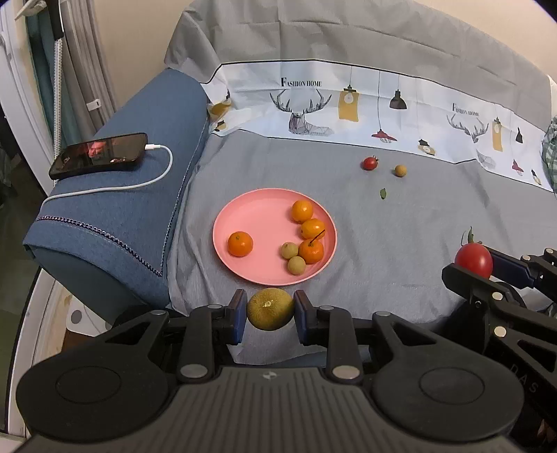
For my depth test, please say which of the green leaf at (383,193) and the yellow-green round fruit at (271,309) is the farther object.
A: the green leaf
B: the yellow-green round fruit
A: the green leaf
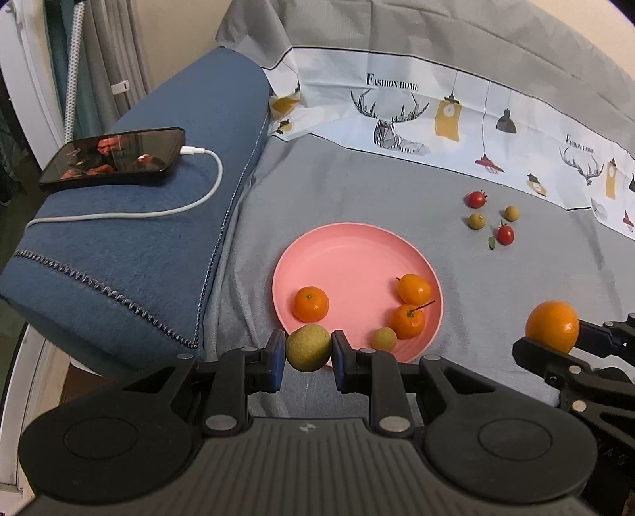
For my depth test, please say which of the printed white cloth at (437,115) and the pink plate at (349,258) is the farther object.
A: the pink plate
B: the printed white cloth
B: the printed white cloth
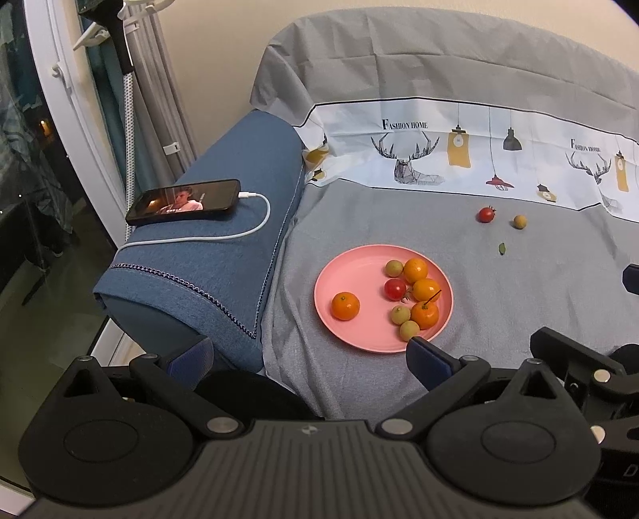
For my depth test, please say which of the small green leaf at (502,248) and the blue armrest at (224,248) is the farther object.
A: the small green leaf
B: the blue armrest
A: the small green leaf
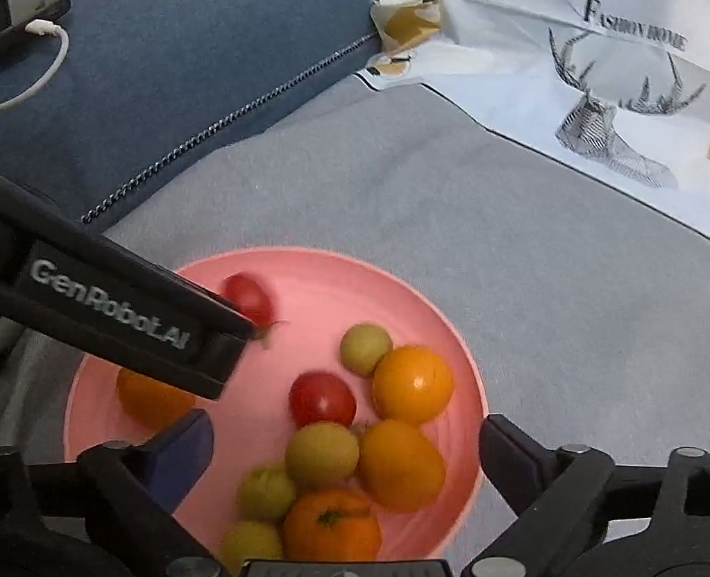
For my depth test, please say which of the red tomato at (321,399) and the blue cushion at (212,6) is the farther object.
A: the red tomato
B: the blue cushion
B: the blue cushion
